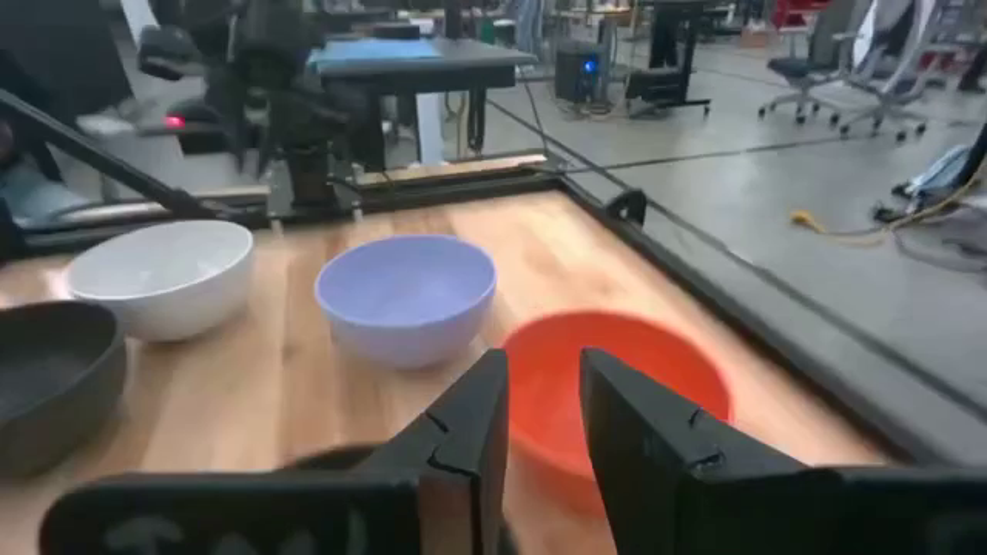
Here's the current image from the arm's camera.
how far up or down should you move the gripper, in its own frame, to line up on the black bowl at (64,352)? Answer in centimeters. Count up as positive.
-13.4
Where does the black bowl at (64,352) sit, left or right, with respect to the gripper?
left
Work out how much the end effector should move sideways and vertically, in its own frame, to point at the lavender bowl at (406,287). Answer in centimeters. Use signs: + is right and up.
[-9.7, -12.0]
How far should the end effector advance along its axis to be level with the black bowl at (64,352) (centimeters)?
24.7
